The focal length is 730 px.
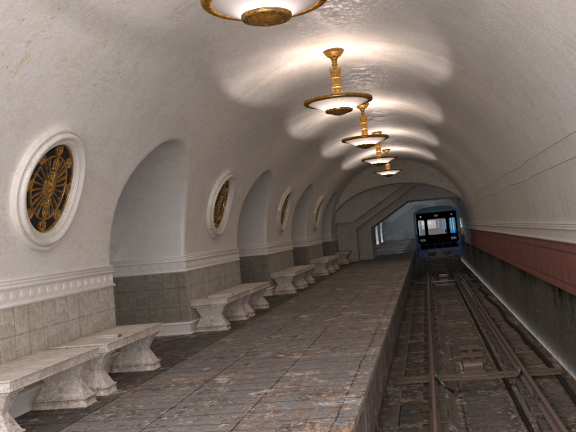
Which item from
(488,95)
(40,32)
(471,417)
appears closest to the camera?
(40,32)

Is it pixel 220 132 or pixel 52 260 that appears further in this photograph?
pixel 220 132

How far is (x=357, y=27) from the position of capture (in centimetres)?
925

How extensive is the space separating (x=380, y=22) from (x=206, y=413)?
5.24 m

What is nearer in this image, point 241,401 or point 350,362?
point 241,401

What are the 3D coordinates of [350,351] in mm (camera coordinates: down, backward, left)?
(1557, -8404, -724)

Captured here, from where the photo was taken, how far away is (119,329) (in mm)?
8417

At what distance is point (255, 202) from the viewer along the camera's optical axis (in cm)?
1728

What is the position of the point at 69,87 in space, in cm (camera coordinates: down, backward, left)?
(-121, -691, 205)

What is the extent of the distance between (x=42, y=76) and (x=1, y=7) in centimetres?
107

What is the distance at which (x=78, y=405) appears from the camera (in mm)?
6812

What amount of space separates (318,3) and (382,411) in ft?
19.2

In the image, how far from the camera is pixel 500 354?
498 inches

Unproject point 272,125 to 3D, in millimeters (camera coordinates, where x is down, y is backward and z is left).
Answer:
(-1704, -13633, 282)

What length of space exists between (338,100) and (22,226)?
4833 mm

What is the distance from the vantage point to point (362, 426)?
5851mm

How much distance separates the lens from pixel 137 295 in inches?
460

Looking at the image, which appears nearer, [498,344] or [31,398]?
[31,398]

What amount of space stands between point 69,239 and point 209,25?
2.77 m

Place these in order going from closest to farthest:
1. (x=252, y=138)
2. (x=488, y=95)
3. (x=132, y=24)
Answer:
(x=132, y=24)
(x=488, y=95)
(x=252, y=138)

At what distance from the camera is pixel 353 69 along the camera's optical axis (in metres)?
11.9

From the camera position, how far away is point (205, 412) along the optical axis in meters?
6.11

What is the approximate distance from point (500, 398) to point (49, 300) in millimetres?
6218
